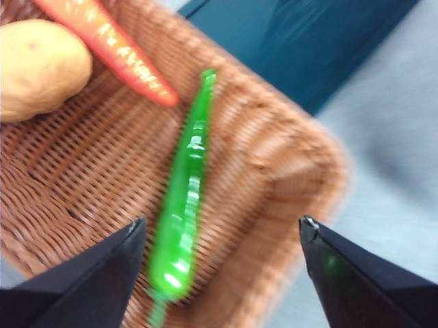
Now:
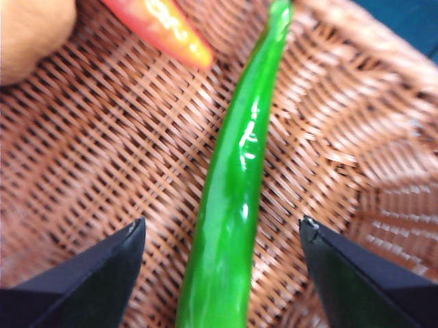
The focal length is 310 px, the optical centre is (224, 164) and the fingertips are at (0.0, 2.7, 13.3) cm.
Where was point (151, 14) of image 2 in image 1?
[136, 74]
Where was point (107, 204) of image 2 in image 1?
[106, 191]
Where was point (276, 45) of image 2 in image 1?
[208, 93]
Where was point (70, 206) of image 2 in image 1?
[82, 191]
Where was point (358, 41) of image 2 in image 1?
[255, 91]
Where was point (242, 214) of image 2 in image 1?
[194, 193]
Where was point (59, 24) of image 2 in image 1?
[82, 78]
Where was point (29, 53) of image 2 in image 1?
[63, 94]
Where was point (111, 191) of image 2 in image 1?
[109, 182]
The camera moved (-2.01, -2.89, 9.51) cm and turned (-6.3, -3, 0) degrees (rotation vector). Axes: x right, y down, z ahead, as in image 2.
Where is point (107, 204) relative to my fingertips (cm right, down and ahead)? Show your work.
In image 1: (106, 191)
Lens distortion: small
With the camera's turn undone = (106, 191) rotated by (6.3, 3, 0) degrees = (125, 157)
Disparity in y = 157 - 204 = -47 px
Pixels from centre = 157 - 164 = -7 px
Depth = (focal length · move down - pixels from centre · move ahead) / disparity = (310 · (-2.89) - (-7) · 9.51) / (-47) = (-895.9 - (-66.57)) / (-47) = -829.33 / (-47) = 17.6 cm
Right of the camera = (x - centre x) · depth / focal length = (107 - 224) · 17.6 / 310 = -6.6 cm
Down from the camera = (y - centre y) · depth / focal length = (204 - 164) · 17.6 / 310 = 2.3 cm
Offset = (right, down, depth) - fingertips = (-6.6, 2.3, 17.6) - (0.0, 2.7, 13.3) = (-6.6, -0.4, 4.3) cm
Would closing now pinch that exact spot? no
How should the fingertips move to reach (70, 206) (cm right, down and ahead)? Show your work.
In image 1: (82, 191)
Lens distortion: small
With the camera's turn undone = (82, 191) rotated by (6.3, 3, 0) degrees = (102, 157)
Disparity in y = 157 - 206 = -49 px
Pixels from centre = 157 - 164 = -7 px
Depth = (focal length · move down - pixels from centre · move ahead) / disparity = (310 · (-2.89) - (-7) · 9.51) / (-49) = (-895.9 - (-66.57)) / (-49) = -829.33 / (-49) = 16.9 cm
Right of the camera = (x - centre x) · depth / focal length = (70 - 224) · 16.9 / 310 = -8.4 cm
Down from the camera = (y - centre y) · depth / focal length = (206 - 164) · 16.9 / 310 = 2.3 cm
Offset = (right, down, depth) - fingertips = (-8.4, 2.3, 16.9) - (0.0, 2.7, 13.3) = (-8.4, -0.4, 3.6) cm
Would closing now pinch that exact spot? no
